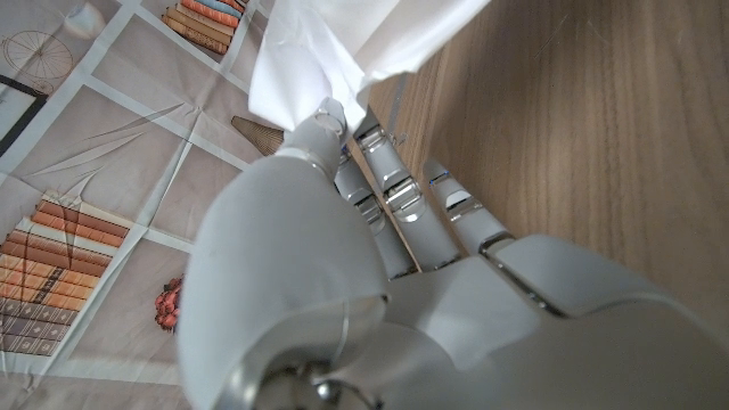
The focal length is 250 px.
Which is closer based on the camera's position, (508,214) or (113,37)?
(508,214)

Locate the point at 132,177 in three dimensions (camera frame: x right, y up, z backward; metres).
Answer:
(-0.370, 0.052, -0.414)

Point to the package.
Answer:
(353, 46)

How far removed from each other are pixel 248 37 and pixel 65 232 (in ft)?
1.526

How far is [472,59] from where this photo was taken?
295 millimetres

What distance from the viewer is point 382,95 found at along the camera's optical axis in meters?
0.440

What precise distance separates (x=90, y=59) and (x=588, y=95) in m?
0.645

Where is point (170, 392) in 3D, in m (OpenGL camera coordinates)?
(-0.307, -0.270, -0.412)

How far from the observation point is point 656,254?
13.2 centimetres

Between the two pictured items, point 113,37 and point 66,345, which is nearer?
point 66,345

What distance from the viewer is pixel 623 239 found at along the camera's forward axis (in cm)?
14.4

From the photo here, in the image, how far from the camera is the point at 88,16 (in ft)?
1.327

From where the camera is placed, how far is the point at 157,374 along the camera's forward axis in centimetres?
40.5

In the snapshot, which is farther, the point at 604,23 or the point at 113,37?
the point at 113,37

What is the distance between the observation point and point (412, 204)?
0.356ft

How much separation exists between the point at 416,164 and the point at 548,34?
15.9 cm

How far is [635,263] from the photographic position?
137mm

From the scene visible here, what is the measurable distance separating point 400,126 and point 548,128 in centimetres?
19.2
